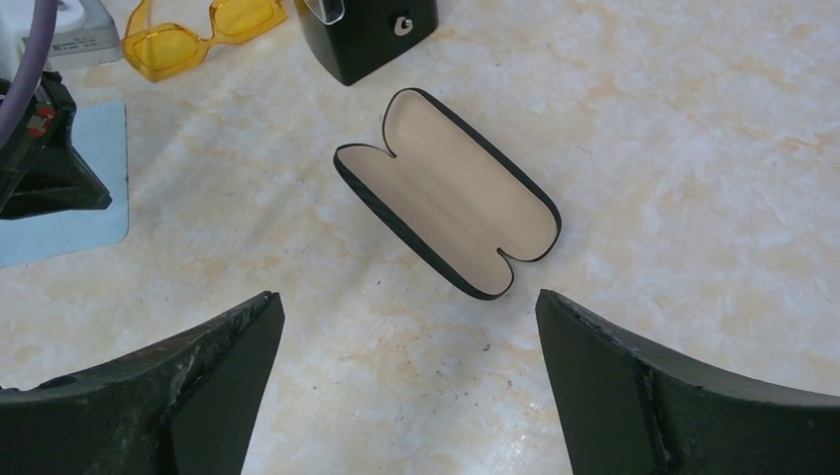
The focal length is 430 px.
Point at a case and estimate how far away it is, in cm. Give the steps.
Location: (447, 192)
Edges: (382, 130), (521, 260)
Apparent span = sqrt((521 - 382)^2 + (260 - 130)^2) = 190 px
Physical span: about 15.2 cm
Depth = focal length * physical span / apparent span = 430 * 15.2 / 190 = 34.4 cm
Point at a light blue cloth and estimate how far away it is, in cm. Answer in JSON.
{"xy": [68, 232], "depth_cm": 36.7}
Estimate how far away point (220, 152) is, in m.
0.372
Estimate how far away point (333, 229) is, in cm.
34.6
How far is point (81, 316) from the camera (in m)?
0.348
